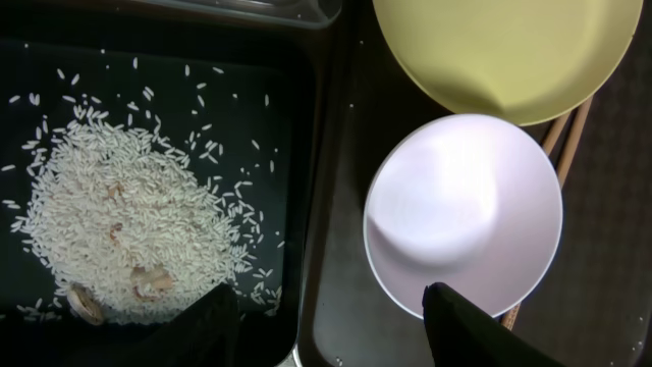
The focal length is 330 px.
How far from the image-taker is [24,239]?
19.6 centimetres

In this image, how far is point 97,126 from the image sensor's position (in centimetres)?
19.6

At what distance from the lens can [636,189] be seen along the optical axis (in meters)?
0.253

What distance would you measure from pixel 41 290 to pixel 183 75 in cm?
15.7

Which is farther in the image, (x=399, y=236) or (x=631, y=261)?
(x=631, y=261)

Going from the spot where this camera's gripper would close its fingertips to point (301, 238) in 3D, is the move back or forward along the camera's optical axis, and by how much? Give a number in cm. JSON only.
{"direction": "forward", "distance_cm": 11.1}

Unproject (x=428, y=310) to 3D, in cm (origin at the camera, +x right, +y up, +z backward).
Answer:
(2.8, -3.6, -9.4)

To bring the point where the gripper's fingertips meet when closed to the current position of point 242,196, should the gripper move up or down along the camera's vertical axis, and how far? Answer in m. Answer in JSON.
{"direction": "up", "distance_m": 0.026}

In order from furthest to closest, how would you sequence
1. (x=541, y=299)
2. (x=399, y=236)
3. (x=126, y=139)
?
(x=541, y=299) → (x=399, y=236) → (x=126, y=139)

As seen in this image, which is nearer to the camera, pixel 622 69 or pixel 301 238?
pixel 301 238

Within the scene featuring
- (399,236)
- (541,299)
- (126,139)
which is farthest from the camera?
(541,299)

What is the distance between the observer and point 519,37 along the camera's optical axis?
228mm

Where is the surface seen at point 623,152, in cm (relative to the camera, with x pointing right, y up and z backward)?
(22.4, 2.4, -24.8)

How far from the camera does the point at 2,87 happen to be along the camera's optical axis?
0.188m

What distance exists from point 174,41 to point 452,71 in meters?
0.175

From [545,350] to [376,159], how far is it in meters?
0.203

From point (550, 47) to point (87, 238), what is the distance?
1.086 feet

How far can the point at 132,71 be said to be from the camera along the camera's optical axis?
19.6 centimetres

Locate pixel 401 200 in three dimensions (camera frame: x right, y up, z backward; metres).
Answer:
(0.049, -0.011, -0.224)

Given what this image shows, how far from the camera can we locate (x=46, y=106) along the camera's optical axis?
19.1 cm

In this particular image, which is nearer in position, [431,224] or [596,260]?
[431,224]

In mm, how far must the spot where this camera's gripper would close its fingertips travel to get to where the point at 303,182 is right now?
119

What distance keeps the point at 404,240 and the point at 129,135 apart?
188mm

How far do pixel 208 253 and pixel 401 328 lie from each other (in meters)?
0.144

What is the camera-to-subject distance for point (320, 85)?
21.1cm

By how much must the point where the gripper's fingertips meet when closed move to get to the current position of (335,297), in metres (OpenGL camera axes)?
(0.006, -0.044, -0.132)

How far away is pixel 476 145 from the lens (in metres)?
0.211
